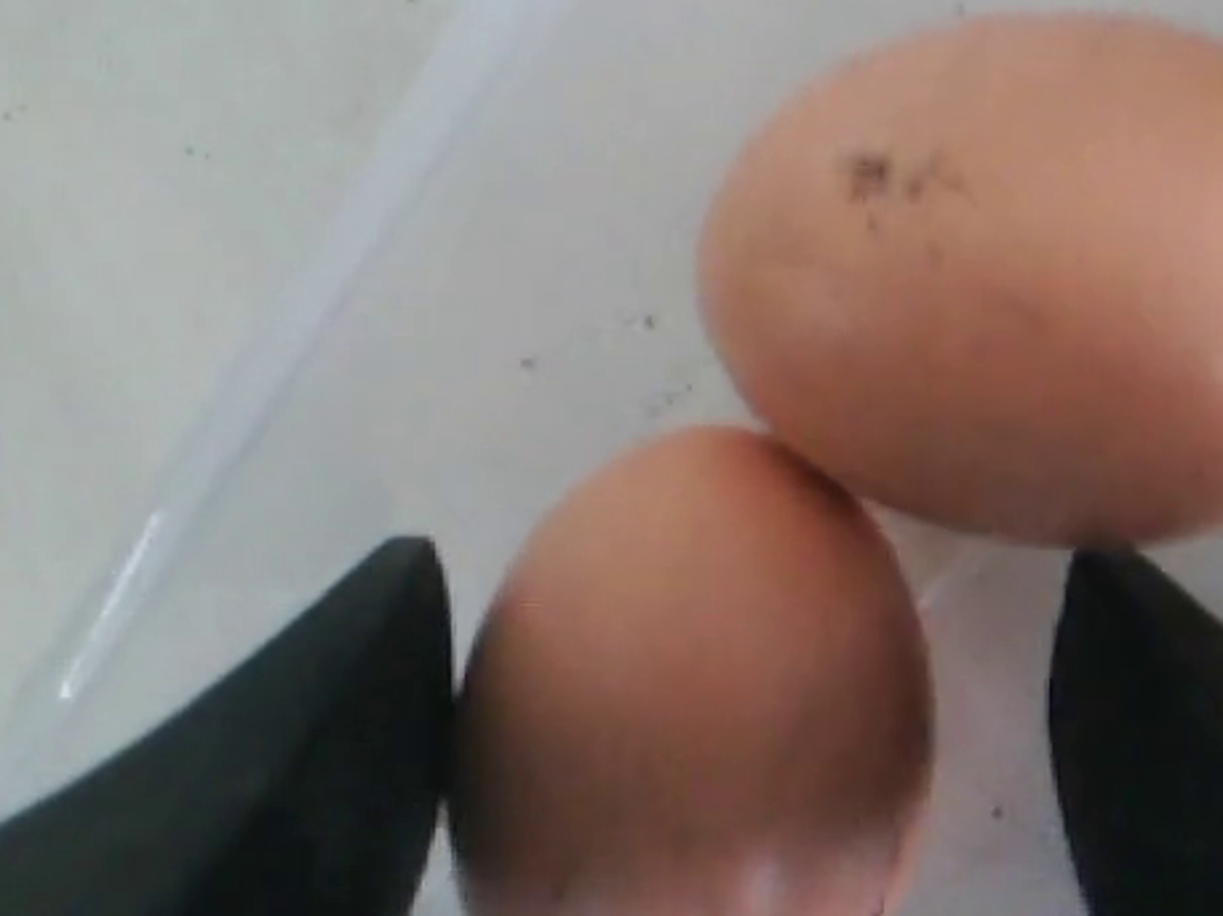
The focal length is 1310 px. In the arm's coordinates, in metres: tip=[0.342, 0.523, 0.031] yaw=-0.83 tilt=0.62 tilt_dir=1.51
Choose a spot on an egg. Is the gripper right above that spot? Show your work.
Egg: pixel (690, 783)
Going straight down, the gripper lands at: (767, 631)
Error right in the picture ≈ 0.005 m (measured in the arm's xy plane; from this camera angle, the point appears left of the landing spot)
Error up in the picture ≈ -0.006 m
Picture right, in the arm's axes = (cos(yaw), sin(yaw)) = (cos(-0.83), sin(-0.83)) = (0.675, -0.738)
Picture up, in the arm's axes = (-sin(yaw), cos(yaw)) = (0.738, 0.675)
Move = error right × picture right + error up × picture up = 0.005 × (0.675, -0.738) + (-0.006) × (0.738, 0.675) = (-0.001, -0.008) m
Goal = tip + move = (0.342, 0.523) + (-0.001, -0.008) = (0.341, 0.515) m
Distance to move = √((-0.001)² + (-0.008)²) = 0.008 m
Lined up (within 0.02 m)? 0.008 < 0.02, so yes
